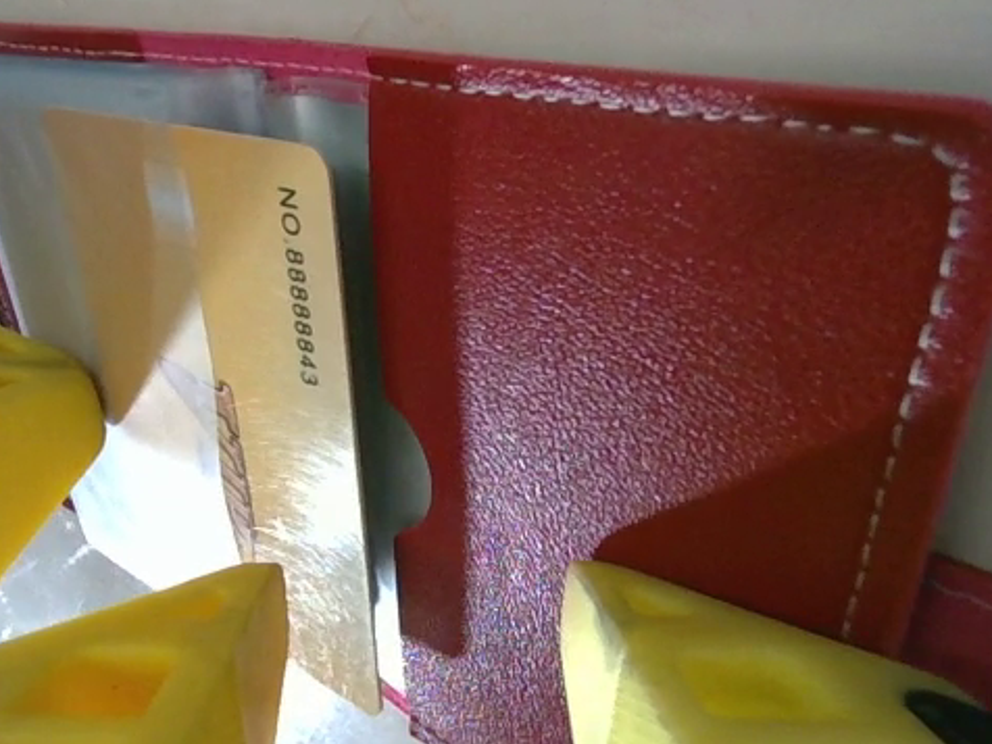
How far must the jaws travel forward to reach the level of the tan-yellow plastic credit card near (253, 374)?
2.2 cm.

Looking at the gripper, is the tan-yellow plastic credit card near (253, 374) off to its left or its right?
Left.

Up or down from the gripper's aim in the wrist cam: how far to the tan-yellow plastic credit card near (253, 374)?
Up: 1.7 cm.

